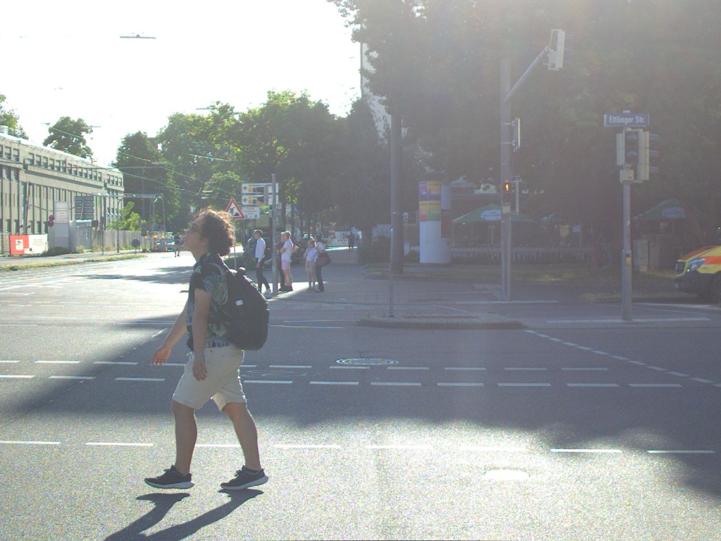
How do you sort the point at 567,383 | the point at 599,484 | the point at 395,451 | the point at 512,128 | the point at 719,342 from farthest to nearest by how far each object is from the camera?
the point at 512,128 > the point at 719,342 > the point at 567,383 > the point at 395,451 > the point at 599,484

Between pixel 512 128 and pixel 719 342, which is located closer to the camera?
pixel 719 342

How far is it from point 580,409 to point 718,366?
185 inches

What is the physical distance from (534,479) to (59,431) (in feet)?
13.4

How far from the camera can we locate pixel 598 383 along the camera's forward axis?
16815 millimetres

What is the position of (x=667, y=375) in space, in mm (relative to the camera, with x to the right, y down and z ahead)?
(3541, 1203, 17800)

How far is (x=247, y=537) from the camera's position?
8.16 m

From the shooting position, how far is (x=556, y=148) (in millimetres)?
44862

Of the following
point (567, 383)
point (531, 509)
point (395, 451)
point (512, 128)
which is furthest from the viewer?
point (512, 128)

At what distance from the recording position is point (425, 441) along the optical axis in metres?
12.1

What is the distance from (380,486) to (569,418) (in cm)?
433

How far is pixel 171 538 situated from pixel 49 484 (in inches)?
76.2

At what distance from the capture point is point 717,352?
20.5 meters

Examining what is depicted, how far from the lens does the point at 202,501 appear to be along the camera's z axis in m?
9.22

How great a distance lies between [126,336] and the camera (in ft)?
75.3

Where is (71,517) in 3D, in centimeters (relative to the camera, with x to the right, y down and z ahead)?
(-162, 138, 868)

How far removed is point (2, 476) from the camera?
10079 millimetres

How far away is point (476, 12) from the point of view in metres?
48.7

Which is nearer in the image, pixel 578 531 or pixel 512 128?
pixel 578 531

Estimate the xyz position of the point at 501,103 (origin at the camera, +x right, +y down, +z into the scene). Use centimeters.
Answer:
(422, -494, 4599)

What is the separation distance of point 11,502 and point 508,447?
14.0 feet

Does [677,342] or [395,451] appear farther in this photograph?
[677,342]

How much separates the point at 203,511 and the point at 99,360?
10051 mm
